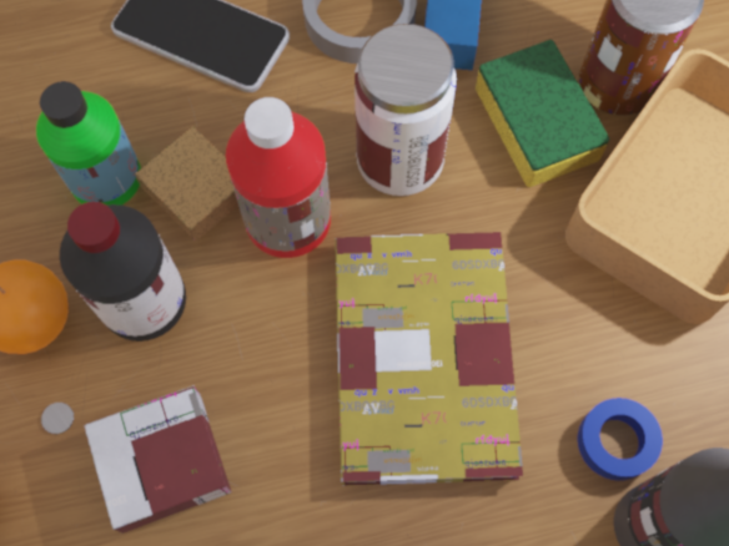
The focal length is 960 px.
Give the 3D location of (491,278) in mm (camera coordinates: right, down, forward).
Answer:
(95, 4, 720)

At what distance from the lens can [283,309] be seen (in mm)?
732

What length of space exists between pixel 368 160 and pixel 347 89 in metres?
0.10

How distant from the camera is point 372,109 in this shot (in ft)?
2.15

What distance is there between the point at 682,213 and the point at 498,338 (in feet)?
0.61

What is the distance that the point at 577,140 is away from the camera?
74.4 cm

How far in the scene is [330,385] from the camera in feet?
2.33

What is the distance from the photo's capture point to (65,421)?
700 millimetres

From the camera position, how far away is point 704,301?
26.91 inches

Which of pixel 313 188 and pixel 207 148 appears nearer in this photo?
pixel 313 188

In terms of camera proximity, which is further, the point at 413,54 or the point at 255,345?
the point at 255,345

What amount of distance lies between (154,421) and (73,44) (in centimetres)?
35.1

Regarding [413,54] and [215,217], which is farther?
[215,217]

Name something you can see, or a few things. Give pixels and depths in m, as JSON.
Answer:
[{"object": "can", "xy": [638, 40], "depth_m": 0.692}, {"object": "bottle", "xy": [122, 271], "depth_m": 0.622}, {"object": "bin", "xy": [678, 193], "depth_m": 0.761}]

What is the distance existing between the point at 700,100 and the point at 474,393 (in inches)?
12.56

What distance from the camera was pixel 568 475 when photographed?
0.69 metres

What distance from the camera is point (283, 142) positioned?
0.62 m

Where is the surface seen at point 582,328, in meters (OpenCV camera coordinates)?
(0.165, 0.042, 0.725)
